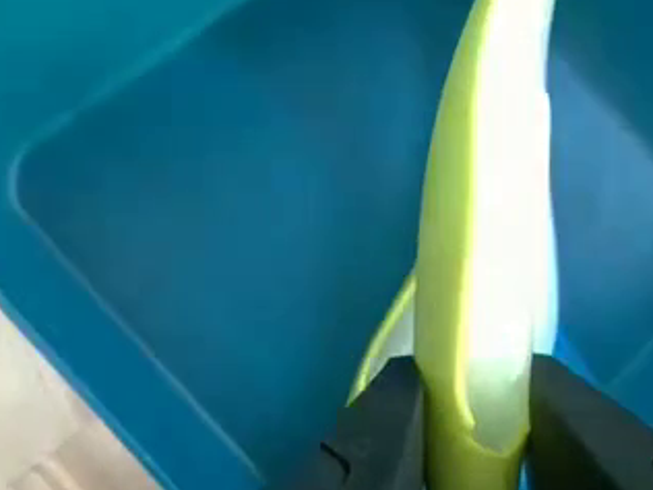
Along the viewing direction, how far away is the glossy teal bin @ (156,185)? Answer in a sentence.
It's about 20.0 cm away.
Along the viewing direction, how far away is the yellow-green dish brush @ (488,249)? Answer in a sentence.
It's about 9.5 cm away.
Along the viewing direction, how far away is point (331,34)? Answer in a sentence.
It's about 21.7 cm away.
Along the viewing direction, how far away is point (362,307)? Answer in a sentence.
It's about 19.4 cm away.
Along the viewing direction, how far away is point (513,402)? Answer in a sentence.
It's about 8.9 cm away.
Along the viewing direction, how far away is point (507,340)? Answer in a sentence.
It's about 9.1 cm away.
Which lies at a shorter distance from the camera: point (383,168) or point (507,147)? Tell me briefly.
Going with point (507,147).
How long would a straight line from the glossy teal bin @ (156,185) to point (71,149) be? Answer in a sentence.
The distance is about 2.5 cm.
